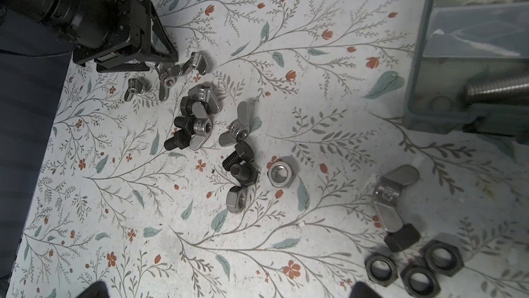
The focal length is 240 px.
is the robot's hand on the left or right of the bolt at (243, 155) in this shot?

left

In the image, to move the bolt to the silver nut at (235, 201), is the direction down or up?

down

